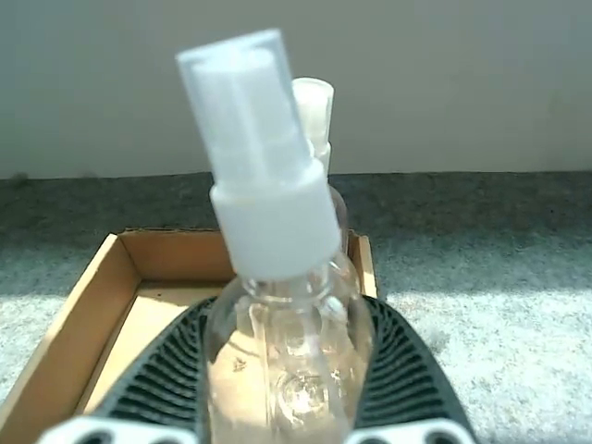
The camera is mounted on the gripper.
I wonder if point column 141, row 251 is further away from the camera than point column 403, row 147.
no
How far is point column 392, row 140 from where the picture was taken? [m] A rough figure will do.
0.36 m
What is the depth separation between point column 417, row 398 and point column 49, row 137, the farther of the two? [m] A rough figure will do.
0.27 m
Which is nearer to the camera, would you say: point column 457, row 210 or point column 222, row 278?
point column 222, row 278
What's the spatial distance between point column 222, row 278 and point column 417, row 398? [m] A rough figure will do.
0.20 m
